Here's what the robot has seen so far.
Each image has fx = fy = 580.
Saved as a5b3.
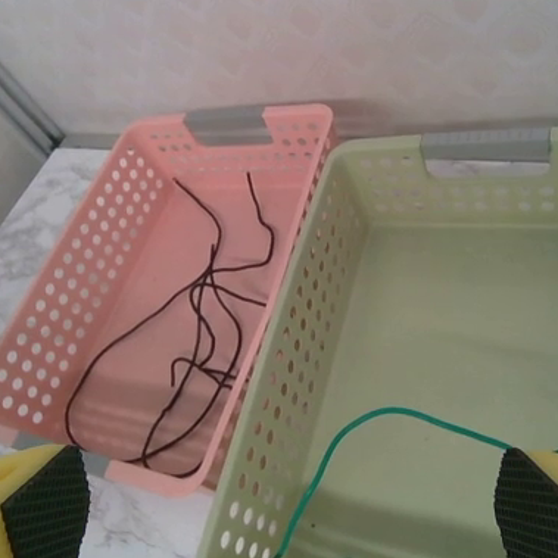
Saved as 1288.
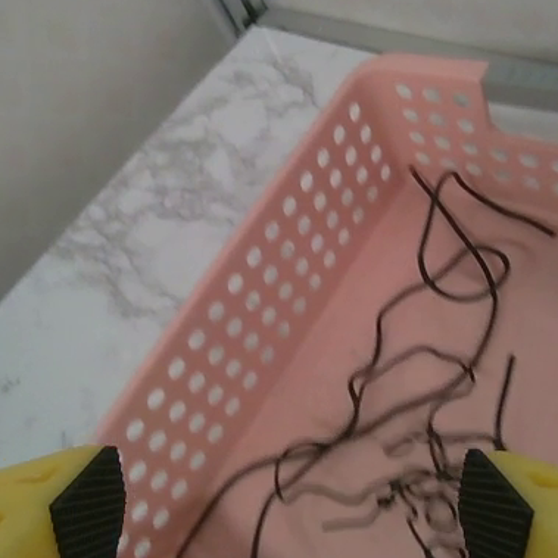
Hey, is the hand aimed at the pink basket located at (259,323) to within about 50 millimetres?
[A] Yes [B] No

B

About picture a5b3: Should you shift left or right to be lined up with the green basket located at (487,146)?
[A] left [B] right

B

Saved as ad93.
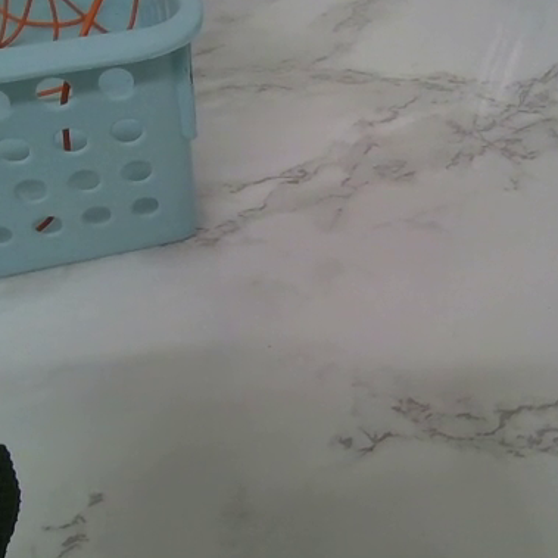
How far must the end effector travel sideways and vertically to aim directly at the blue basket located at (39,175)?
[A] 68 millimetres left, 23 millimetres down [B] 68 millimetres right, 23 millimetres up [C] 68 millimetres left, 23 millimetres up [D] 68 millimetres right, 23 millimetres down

C

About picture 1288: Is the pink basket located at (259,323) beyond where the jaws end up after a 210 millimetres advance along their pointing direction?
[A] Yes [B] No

B

